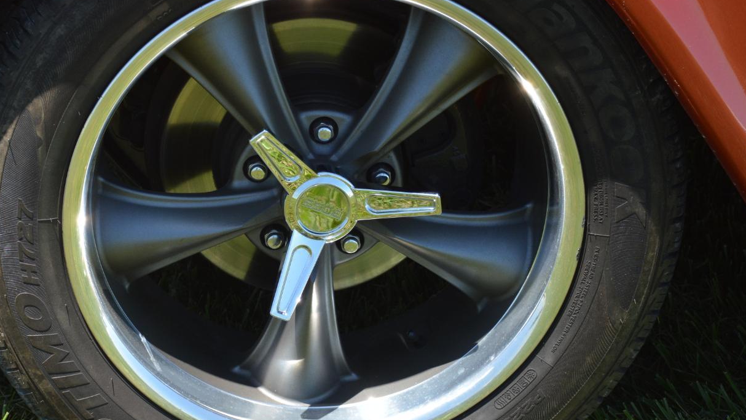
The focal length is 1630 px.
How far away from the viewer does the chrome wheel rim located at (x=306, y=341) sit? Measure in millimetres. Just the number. 1769
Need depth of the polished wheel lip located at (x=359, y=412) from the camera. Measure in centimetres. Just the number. 172.2
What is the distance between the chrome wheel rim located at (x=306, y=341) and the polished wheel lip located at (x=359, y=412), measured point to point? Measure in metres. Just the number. 0.100
